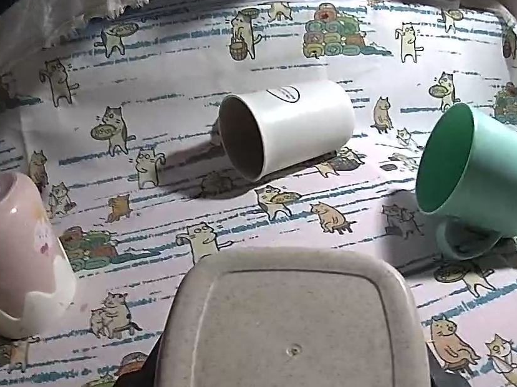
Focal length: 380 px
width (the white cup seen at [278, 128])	7 centimetres
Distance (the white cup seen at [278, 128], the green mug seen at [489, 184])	17 centimetres
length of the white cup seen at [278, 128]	13 centimetres
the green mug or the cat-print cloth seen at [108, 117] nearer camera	the green mug
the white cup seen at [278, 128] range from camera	31 centimetres
